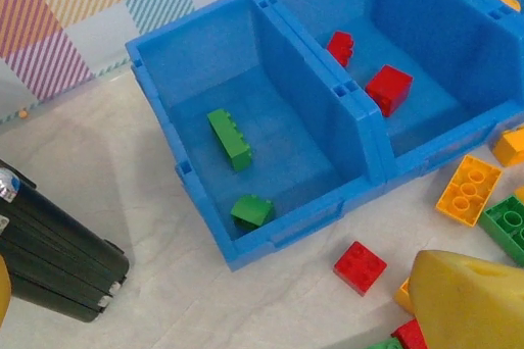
In top-left-origin pixel coordinates, would checking whether the y of the green brick near (238, 151) exceeds the y of the red lego near (359, 266) return true?
=> no
To make the green brick near (238, 151) bump the red lego near (359, 266) by a sideways shove, should the shove go rightward or leftward, as the camera sees it?
=> rightward
If the green brick near (238, 151) were knocked directly away from the red lego near (359, 266), would it slide toward the left or right edge of the picture?
=> left
